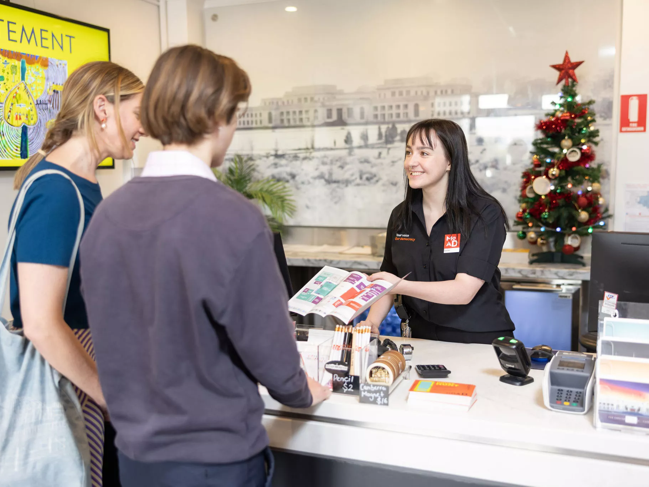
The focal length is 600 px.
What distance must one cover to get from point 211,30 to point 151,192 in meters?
4.54

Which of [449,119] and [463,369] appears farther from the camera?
[449,119]

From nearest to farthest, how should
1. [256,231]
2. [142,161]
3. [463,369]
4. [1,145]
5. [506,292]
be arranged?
[256,231], [463,369], [1,145], [506,292], [142,161]

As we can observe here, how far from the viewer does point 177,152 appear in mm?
1091

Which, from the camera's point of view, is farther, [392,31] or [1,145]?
[392,31]

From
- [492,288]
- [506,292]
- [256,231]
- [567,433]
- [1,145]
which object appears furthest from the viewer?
[506,292]

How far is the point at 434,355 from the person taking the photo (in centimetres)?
204

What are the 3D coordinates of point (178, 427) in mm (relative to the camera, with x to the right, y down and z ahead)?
(-264, 333, 1087)

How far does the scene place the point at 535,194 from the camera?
4.06 m

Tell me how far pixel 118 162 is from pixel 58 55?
986 millimetres

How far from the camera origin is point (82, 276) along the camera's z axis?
1.11 meters

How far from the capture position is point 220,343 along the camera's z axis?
3.60ft

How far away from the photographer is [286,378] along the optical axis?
113 cm

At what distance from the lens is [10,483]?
4.56 ft

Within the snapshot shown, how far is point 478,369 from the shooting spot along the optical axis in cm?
189

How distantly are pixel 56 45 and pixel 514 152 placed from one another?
3.21 m

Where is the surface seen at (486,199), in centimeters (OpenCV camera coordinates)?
(64, -18, 237)

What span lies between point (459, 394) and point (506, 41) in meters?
3.50

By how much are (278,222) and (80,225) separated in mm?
3617

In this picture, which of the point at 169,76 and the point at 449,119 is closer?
the point at 169,76

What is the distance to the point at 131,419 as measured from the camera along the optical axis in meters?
1.13

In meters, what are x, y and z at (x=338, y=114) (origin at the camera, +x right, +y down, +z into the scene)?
(0.11, -1.04, 4.86)

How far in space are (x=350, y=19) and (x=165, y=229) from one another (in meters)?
4.14
